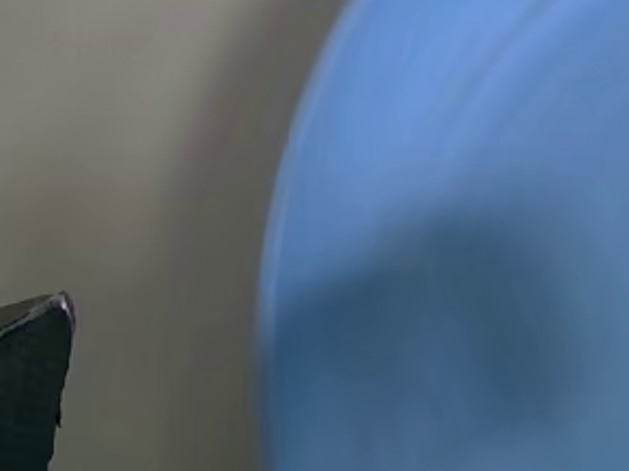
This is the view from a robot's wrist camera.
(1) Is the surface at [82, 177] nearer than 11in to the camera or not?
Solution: Yes.
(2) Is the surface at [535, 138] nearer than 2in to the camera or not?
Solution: No.
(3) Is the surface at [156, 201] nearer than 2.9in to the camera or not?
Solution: No.
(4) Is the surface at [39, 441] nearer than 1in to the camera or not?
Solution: No.
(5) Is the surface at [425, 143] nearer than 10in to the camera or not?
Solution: Yes.
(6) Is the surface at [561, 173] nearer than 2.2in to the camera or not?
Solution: No.
